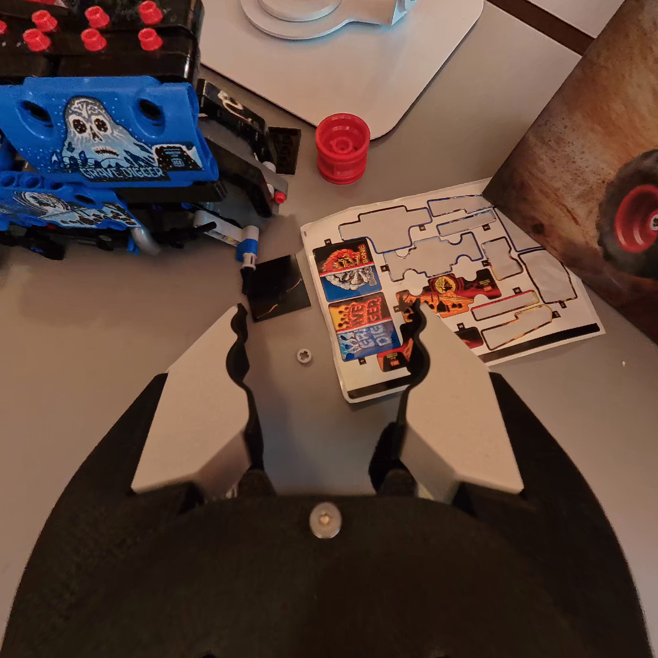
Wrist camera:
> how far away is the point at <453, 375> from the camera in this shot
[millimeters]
87 mm.
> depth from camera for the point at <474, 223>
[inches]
6.4 in.
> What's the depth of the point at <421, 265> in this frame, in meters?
0.157 m.
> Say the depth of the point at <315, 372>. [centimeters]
14.5 cm.
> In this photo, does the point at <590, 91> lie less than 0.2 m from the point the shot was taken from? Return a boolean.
True
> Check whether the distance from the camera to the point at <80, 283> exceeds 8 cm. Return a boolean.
True
